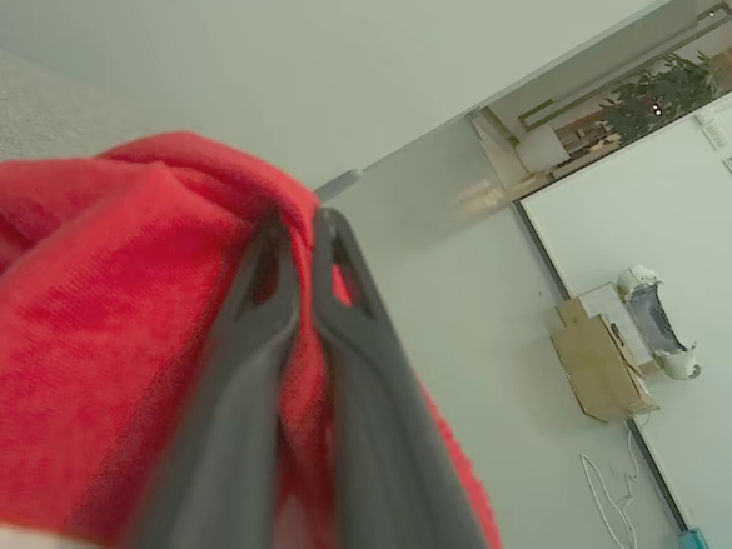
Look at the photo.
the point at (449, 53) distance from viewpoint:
98.7 cm.
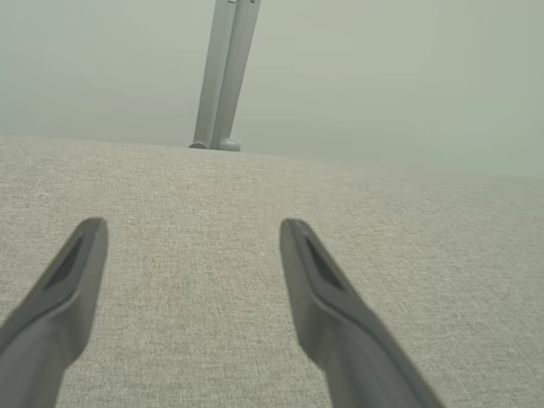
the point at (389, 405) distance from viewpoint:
6.7 cm.
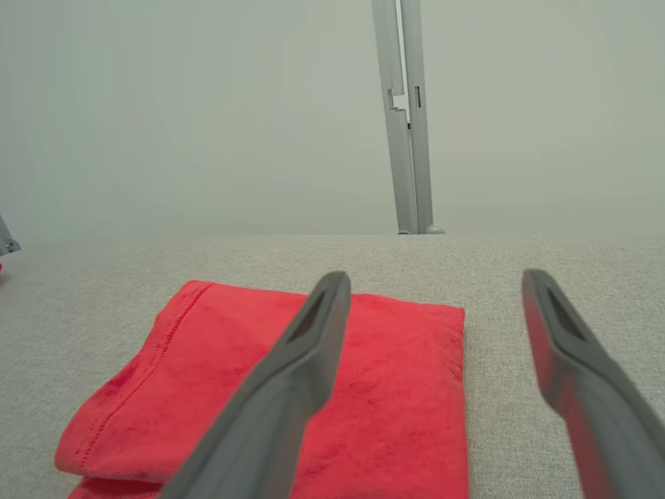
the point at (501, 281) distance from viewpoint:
38.0 cm.
